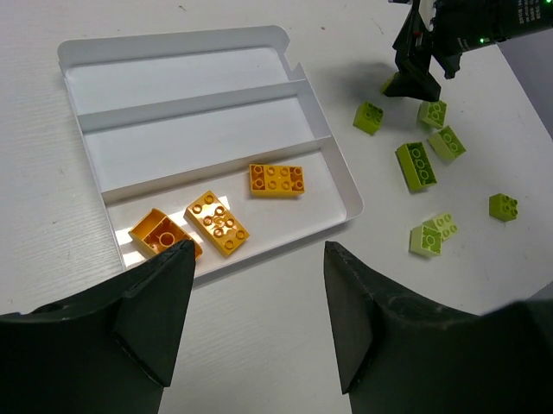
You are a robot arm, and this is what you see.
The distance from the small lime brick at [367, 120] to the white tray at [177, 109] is 248 mm.
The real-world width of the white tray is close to 268 mm.
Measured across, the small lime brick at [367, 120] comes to 35 mm.
